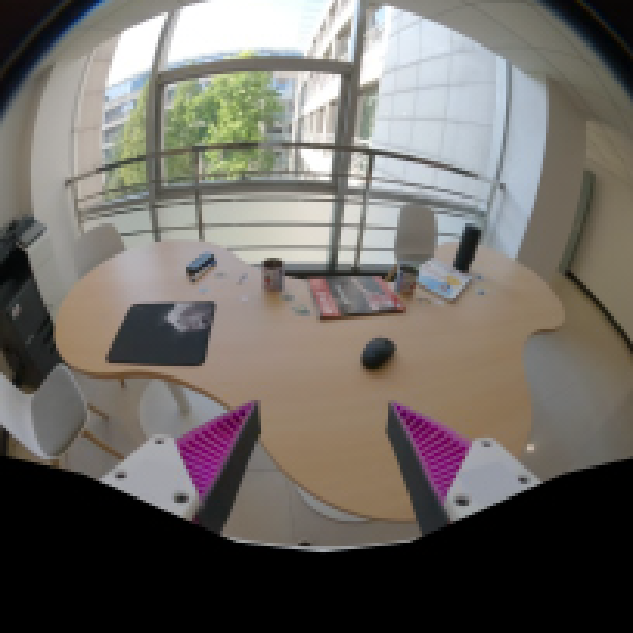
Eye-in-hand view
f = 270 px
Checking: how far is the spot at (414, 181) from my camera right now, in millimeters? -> The camera is 1965 millimeters from the spot at (414, 181).
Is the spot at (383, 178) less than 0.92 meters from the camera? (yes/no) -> No
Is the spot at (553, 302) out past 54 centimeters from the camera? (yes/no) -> Yes
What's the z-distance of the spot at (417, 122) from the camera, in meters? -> Roughly 1.874 meters from the viewpoint.
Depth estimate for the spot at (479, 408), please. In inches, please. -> Somewhere near 20.9 inches.
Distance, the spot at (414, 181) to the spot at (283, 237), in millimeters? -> Around 1200 millimeters.
